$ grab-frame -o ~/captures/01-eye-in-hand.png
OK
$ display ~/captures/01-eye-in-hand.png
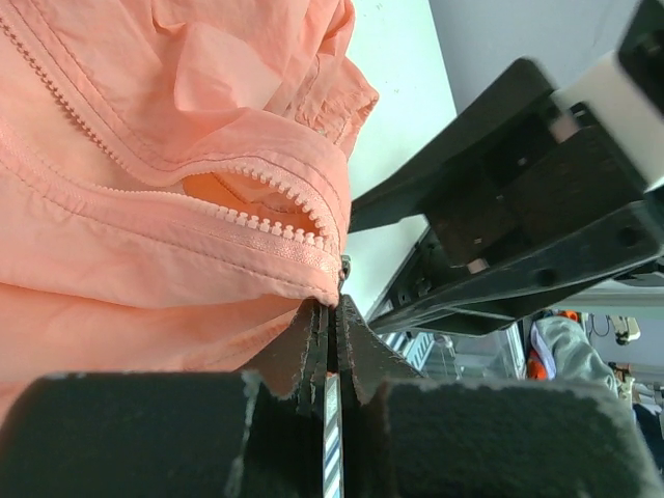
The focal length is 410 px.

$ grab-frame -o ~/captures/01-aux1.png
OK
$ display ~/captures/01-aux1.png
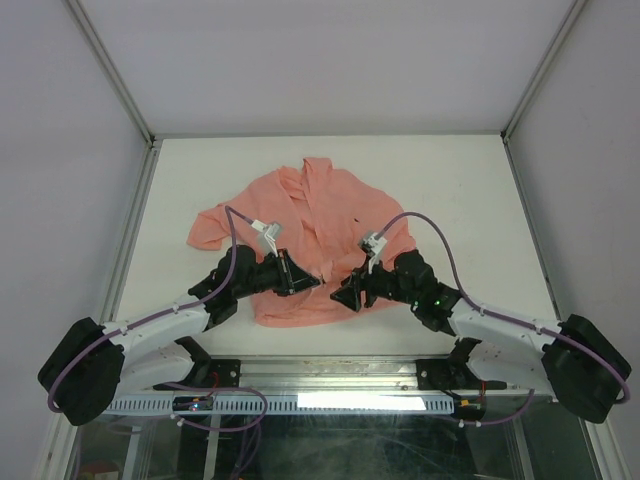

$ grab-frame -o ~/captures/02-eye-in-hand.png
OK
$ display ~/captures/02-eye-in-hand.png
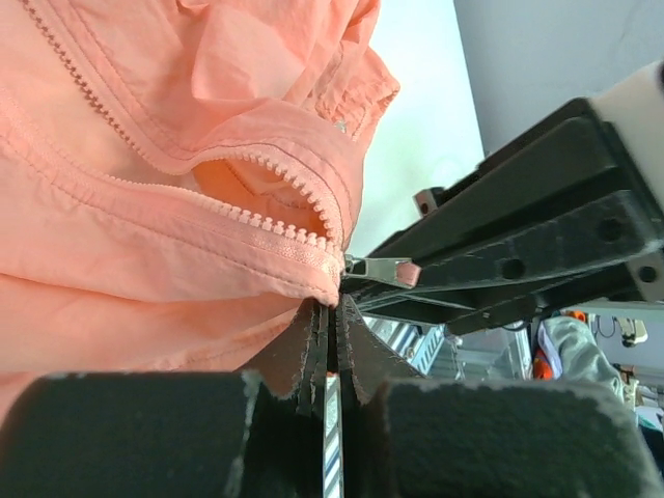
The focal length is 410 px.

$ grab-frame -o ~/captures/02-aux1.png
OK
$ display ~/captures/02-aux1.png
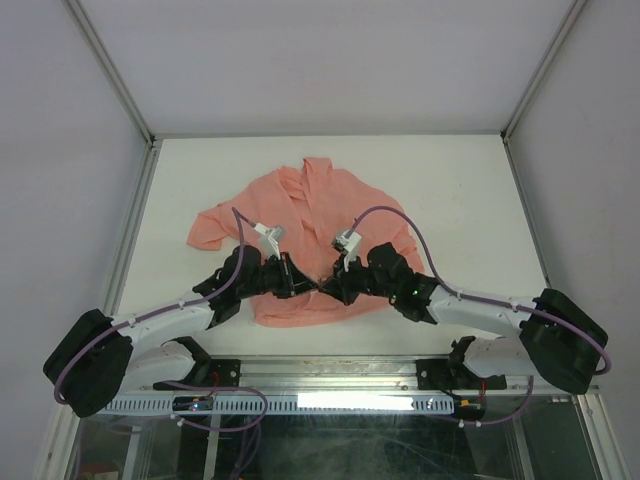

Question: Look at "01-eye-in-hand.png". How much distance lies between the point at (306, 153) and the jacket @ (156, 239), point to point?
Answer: ~6.1 centimetres

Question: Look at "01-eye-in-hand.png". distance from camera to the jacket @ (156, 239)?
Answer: ~14.2 centimetres

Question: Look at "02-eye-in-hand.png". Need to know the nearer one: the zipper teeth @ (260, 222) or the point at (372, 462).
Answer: the point at (372, 462)

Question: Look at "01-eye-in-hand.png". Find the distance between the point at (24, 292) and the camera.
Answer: ~15.5 centimetres

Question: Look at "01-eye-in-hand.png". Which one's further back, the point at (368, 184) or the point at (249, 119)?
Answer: the point at (368, 184)

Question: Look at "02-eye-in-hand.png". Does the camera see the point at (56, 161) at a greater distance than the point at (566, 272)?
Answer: yes

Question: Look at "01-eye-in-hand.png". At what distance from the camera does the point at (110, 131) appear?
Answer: ~19.9 centimetres

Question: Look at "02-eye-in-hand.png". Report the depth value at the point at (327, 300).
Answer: ~12.9 centimetres

